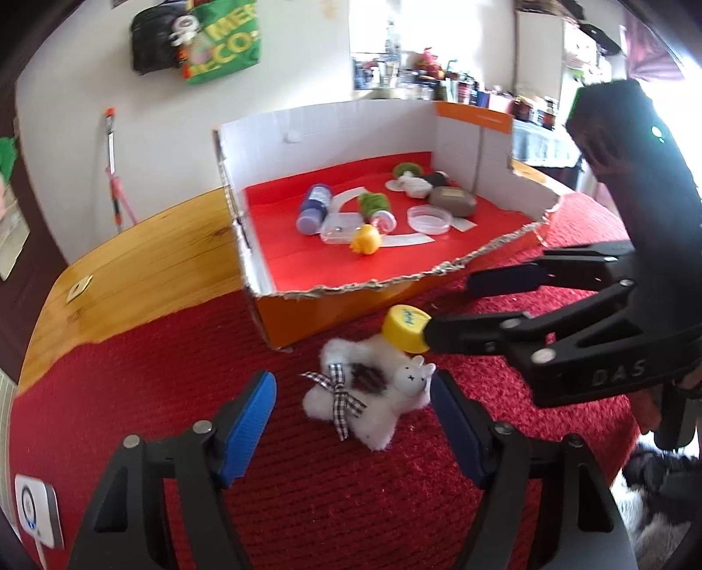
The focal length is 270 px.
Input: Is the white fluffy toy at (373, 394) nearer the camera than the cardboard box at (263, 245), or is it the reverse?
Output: the white fluffy toy
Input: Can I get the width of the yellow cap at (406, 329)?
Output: 2.3 cm
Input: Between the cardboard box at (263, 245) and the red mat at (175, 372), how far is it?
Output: 13.3 cm
